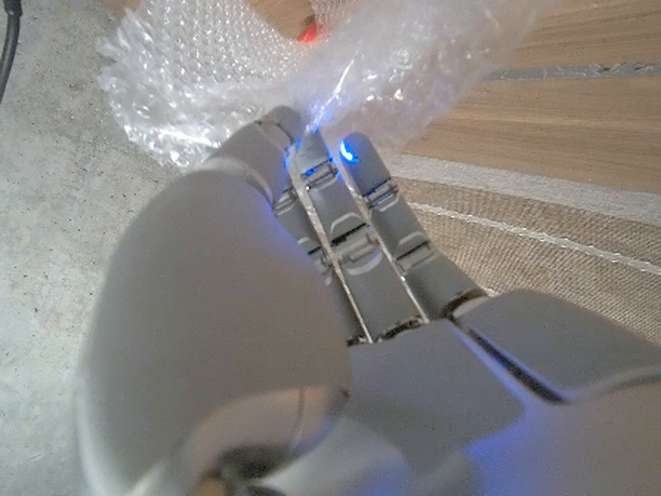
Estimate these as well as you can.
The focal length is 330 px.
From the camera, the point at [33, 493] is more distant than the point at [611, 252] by 17.1 in.
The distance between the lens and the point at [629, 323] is 19.7 in.
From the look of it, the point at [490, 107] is 19.3 in from the camera.
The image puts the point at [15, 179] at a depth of 29.3 in.
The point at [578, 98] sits 15.8 in from the camera.
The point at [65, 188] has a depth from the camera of 32.5 in.
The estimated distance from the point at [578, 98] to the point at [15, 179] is 44.2 in.
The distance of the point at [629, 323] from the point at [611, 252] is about 3.7 in.
